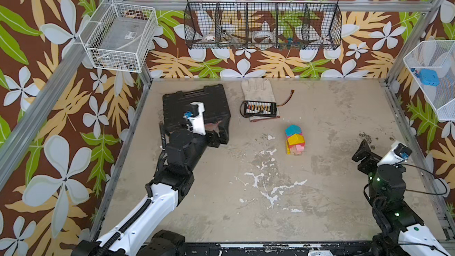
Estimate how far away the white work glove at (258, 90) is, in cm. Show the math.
Edges: (243, 90), (272, 90)
Actual size ~ 13.4 cm
Size in pixels = 272 - 243 = 29 px
Focal length ~ 250 px
Depth = focal length * actual size / size in pixels = 250 * 13.4 / 29 = 115.5 cm
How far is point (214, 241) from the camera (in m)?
0.796
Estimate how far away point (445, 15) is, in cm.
91.2
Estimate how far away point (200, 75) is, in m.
1.252
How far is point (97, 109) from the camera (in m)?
0.870
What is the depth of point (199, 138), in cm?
69.8
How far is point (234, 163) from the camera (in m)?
0.960
